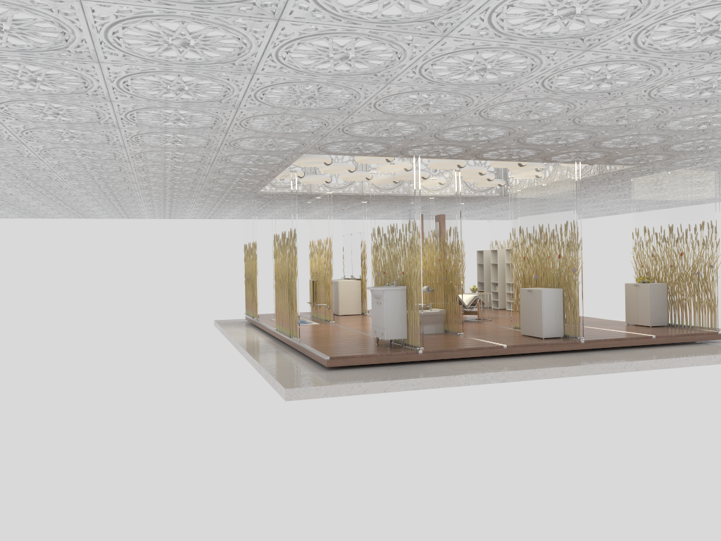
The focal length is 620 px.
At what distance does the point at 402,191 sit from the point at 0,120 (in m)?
4.85

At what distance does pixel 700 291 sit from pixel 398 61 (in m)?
7.28

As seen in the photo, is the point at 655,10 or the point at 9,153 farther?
the point at 9,153

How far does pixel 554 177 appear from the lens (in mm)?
9382

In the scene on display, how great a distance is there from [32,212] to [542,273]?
14.1 metres

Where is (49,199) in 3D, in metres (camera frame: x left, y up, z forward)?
(7.04, 1.62, 14.14)

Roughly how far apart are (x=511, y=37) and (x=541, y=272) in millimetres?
5671

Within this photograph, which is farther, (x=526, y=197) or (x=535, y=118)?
(x=526, y=197)

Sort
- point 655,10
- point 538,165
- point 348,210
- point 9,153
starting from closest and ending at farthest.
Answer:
point 655,10, point 9,153, point 538,165, point 348,210

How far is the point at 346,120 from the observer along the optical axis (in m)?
7.14

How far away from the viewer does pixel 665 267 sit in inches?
417

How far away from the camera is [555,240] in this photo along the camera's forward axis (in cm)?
938

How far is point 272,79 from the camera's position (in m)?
5.57

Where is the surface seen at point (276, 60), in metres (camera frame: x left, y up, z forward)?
(0.68, 1.70, 5.04)

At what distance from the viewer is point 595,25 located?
447 cm

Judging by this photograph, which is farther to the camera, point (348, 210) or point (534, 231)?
point (348, 210)

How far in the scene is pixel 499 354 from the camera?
8438mm

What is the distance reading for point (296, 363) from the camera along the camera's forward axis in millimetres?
8342

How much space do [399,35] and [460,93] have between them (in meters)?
1.71

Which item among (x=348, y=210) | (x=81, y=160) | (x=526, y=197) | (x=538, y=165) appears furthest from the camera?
(x=348, y=210)

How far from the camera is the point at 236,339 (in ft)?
37.2

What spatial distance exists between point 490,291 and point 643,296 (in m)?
5.53

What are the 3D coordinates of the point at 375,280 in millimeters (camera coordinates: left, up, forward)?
(-234, -147, 9668)
